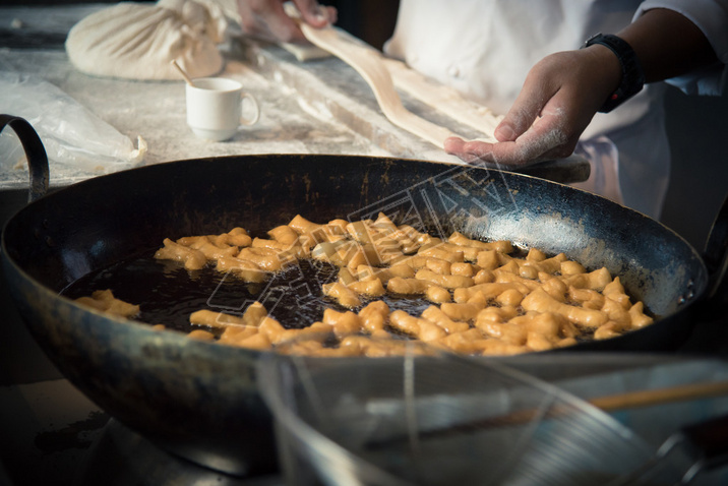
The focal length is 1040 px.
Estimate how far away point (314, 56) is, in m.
1.541
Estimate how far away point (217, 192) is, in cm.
103.3
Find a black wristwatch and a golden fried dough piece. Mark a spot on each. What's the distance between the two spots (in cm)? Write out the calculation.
Black wristwatch: at (627, 69), depth ≈ 109.7 cm
Golden fried dough piece: at (109, 304), depth ≈ 88.0 cm
Gap in the image plane ≈ 54.8 cm
Depth gap = 109.7 - 88.0 = 21.7 cm
Distance = √(gap in the image plane² + depth gap²) = √(54.8² + 21.7²) = 58.9 cm
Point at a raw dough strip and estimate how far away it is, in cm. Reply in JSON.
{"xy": [375, 81], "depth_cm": 128.4}
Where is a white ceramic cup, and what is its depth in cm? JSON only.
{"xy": [218, 108], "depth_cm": 121.1}
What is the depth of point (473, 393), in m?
0.663
